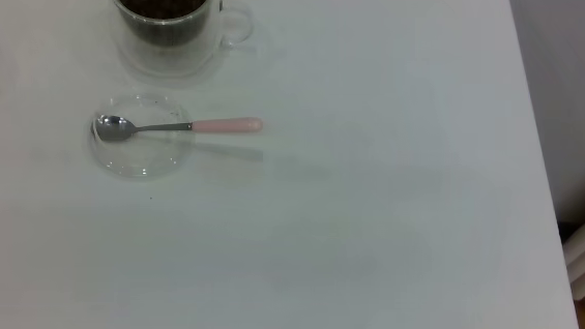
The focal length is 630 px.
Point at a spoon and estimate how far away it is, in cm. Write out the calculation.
Location: (112, 127)
Edges: (94, 128), (261, 128)
Size in pixels = 261 − 94 = 167 px
Real size ≈ 14.2 cm
Depth = focal length × real size ÷ size in pixels = 630 × 14.2 ÷ 167 = 53.6 cm
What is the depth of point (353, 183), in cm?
53.4
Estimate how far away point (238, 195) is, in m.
0.521
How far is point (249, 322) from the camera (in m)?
0.470
